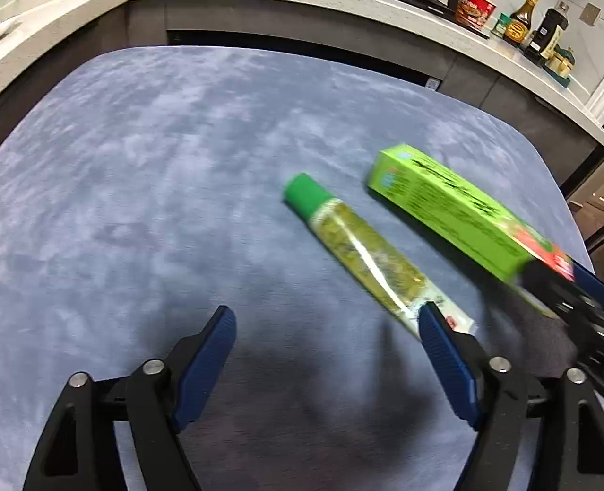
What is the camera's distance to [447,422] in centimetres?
12.2

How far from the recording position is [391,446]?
11.4 cm

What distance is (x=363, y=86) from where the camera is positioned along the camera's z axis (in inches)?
10.97

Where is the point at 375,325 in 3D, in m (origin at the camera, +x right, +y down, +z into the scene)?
(0.038, 0.043, 0.147)

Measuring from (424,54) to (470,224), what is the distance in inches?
19.34

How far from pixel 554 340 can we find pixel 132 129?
14.90 inches

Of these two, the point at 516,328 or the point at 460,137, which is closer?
the point at 516,328

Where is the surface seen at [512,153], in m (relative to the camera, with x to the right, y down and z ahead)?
(0.257, -0.111, 0.276)

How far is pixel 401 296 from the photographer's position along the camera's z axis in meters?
0.148

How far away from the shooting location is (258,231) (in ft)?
0.545

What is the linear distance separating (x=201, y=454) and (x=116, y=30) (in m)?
0.648

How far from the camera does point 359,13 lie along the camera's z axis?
15.02 inches

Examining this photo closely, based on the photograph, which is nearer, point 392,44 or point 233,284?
point 233,284

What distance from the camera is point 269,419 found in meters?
0.116

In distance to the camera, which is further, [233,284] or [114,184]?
[114,184]

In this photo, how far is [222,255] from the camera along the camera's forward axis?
0.155 m

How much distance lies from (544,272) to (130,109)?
32.9 cm

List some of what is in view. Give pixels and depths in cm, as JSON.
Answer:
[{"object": "blue-grey tabletop", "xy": [144, 185], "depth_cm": 17.1}]
